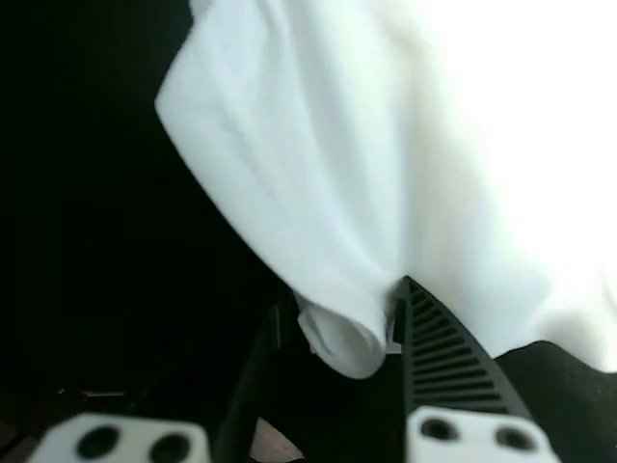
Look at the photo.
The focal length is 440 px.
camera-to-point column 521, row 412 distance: 0.080 meters
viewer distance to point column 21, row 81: 0.109 meters
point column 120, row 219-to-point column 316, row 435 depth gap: 0.048 meters
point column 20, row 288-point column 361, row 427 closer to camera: point column 20, row 288
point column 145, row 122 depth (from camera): 0.112 meters
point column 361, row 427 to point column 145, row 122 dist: 0.138 meters
